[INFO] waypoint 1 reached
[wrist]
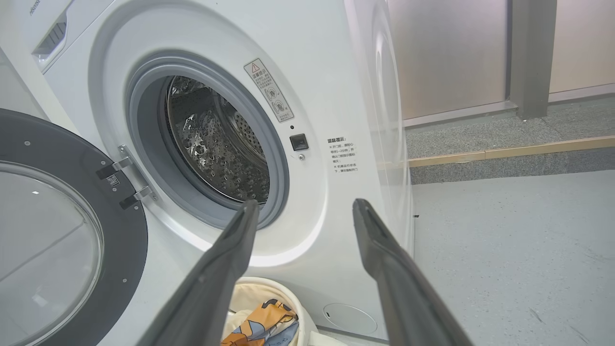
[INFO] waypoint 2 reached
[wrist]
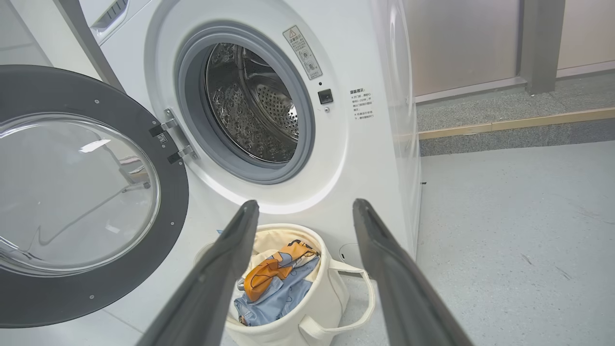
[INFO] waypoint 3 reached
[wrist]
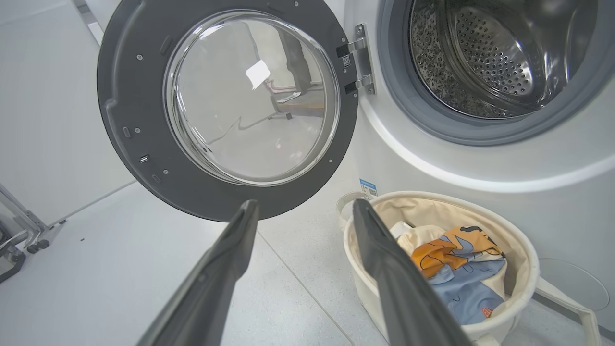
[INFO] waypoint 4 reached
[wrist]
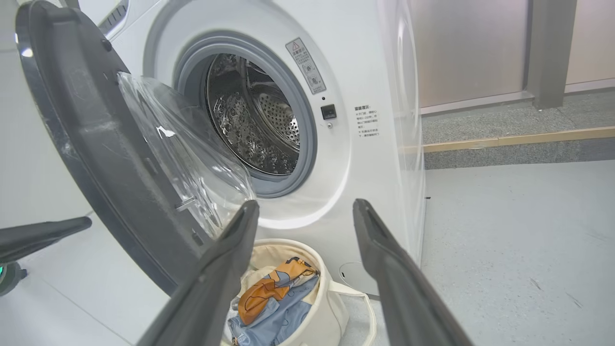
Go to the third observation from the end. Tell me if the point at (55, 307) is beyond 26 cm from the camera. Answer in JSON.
{"value": true}
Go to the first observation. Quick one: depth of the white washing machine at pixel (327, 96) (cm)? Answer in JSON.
{"value_cm": 26.5}
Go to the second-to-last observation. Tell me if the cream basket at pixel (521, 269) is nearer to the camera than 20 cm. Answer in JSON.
{"value": false}
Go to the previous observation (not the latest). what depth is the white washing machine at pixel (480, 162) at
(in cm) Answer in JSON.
{"value_cm": 42.3}
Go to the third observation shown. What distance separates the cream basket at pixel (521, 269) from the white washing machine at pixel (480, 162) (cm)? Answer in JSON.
{"value_cm": 18.3}
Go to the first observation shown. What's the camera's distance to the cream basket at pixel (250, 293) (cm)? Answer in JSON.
{"value_cm": 52.6}
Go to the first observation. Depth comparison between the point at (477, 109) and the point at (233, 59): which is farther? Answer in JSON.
{"value": "point at (477, 109)"}
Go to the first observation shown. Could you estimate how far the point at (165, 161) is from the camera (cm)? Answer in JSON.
{"value_cm": 51.3}
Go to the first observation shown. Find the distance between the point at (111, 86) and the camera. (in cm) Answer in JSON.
{"value_cm": 40.8}
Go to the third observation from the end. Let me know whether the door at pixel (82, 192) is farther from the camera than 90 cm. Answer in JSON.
{"value": false}
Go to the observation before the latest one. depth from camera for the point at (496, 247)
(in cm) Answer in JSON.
{"value_cm": 40.4}
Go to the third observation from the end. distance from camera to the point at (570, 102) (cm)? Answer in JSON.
{"value_cm": 80.9}
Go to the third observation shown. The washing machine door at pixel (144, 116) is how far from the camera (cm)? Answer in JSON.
{"value_cm": 35.9}
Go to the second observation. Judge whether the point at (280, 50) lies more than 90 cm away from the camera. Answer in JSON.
{"value": false}
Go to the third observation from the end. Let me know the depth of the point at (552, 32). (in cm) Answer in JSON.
{"value_cm": 83.8}
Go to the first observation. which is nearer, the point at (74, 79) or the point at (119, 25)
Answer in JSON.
{"value": "point at (119, 25)"}
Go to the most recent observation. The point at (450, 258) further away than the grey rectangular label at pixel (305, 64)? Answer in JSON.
{"value": true}
